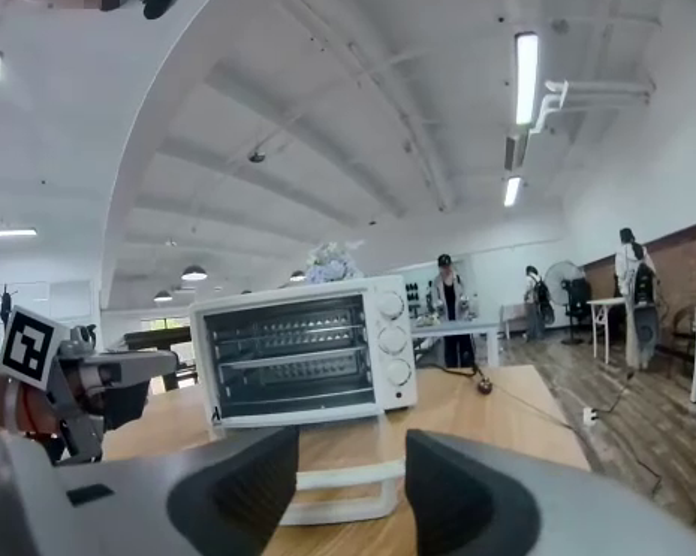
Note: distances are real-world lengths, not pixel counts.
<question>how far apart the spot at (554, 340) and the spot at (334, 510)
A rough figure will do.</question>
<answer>541 cm</answer>
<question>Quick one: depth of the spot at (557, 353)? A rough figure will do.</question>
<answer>261 cm</answer>
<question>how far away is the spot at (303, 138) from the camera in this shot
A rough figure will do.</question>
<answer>309 cm</answer>
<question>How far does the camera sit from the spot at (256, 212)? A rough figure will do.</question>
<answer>532 cm</answer>
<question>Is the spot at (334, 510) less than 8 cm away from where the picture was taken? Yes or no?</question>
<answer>no</answer>
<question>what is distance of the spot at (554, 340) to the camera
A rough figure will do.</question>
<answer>345 cm</answer>
